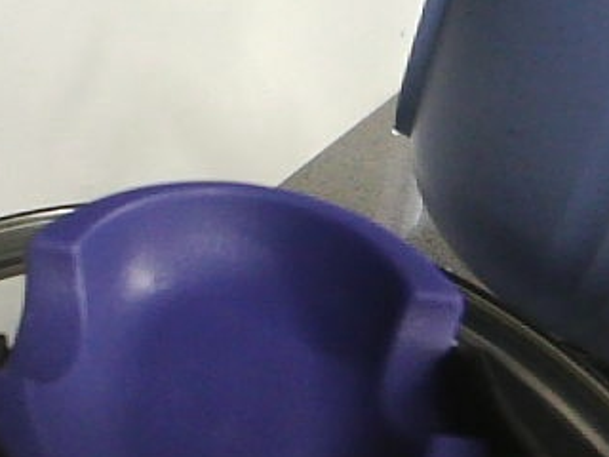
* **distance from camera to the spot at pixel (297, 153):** 28.4 in
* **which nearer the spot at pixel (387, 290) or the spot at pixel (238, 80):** the spot at pixel (387, 290)
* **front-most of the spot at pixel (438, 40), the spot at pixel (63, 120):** the spot at pixel (438, 40)
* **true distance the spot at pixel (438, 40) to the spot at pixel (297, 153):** 17.8 in
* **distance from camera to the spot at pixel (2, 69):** 15.2 in
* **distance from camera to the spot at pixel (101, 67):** 17.6 in
